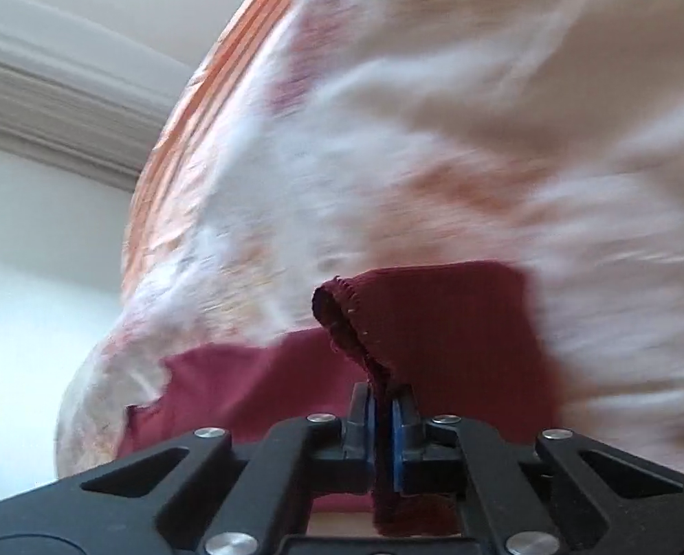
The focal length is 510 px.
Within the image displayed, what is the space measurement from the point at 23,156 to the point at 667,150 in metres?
2.97

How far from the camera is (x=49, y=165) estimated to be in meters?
2.49

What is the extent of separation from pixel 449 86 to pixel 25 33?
2.56m

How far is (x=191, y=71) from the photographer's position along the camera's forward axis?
93.02 inches

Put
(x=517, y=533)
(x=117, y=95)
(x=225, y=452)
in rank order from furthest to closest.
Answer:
(x=117, y=95)
(x=225, y=452)
(x=517, y=533)

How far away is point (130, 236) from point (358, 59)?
4.019ft

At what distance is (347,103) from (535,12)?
18.7 centimetres

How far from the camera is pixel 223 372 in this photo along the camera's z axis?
0.48 m

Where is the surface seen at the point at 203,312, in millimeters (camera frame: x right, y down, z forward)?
(-159, 40, 572)

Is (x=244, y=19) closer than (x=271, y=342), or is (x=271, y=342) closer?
(x=271, y=342)

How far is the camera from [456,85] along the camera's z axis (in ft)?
0.98

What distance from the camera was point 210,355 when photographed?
0.51 metres

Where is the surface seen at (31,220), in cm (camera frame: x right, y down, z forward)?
(-157.2, -28.5, 225.1)

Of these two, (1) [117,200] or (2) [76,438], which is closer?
(2) [76,438]

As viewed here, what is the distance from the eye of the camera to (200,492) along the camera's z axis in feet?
0.25

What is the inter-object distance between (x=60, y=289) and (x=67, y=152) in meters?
0.82

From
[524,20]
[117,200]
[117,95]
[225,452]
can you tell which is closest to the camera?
[225,452]

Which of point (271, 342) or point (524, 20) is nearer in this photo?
point (524, 20)

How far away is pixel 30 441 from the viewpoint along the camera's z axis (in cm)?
167.1

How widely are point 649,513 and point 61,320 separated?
2.41 m

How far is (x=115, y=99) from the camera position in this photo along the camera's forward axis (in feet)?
7.64

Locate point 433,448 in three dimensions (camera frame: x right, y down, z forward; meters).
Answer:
(0.017, 0.033, 0.095)

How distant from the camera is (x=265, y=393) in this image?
41.3 centimetres
